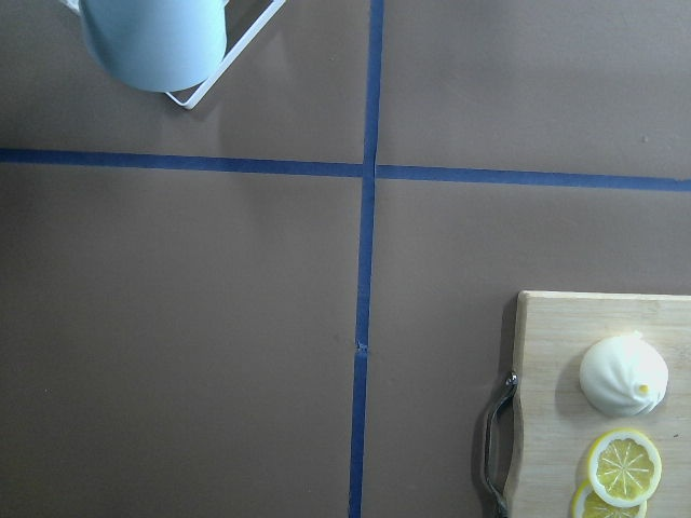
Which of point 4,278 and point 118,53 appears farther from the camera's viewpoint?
point 4,278

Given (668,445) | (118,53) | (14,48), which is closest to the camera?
(118,53)

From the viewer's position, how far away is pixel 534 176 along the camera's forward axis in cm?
37.9

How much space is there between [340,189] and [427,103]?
9.0 cm

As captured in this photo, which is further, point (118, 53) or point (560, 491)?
point (560, 491)

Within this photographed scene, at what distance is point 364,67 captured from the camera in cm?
36.8

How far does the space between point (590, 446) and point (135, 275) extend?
1.202 ft

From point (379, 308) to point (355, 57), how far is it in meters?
0.19

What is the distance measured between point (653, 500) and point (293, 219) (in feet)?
1.16

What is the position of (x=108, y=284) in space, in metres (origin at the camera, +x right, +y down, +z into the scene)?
(-0.177, 0.017, 0.374)

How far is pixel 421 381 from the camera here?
1.275 ft

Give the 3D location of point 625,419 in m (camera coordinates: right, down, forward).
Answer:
(0.212, 0.119, 0.380)

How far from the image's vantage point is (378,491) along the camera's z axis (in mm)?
394

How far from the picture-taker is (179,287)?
37.6cm

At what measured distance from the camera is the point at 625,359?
34.6cm

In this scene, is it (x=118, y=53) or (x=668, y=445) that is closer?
(x=118, y=53)

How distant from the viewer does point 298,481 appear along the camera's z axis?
15.40 inches

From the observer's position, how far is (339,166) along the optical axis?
374mm

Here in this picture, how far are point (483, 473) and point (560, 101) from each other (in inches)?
11.49

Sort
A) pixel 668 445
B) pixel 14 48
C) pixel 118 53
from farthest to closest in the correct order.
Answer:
pixel 668 445 → pixel 14 48 → pixel 118 53

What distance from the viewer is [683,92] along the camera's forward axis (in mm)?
378

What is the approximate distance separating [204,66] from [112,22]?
0.05 m

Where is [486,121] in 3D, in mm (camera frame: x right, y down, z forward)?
(105, -105, 374)
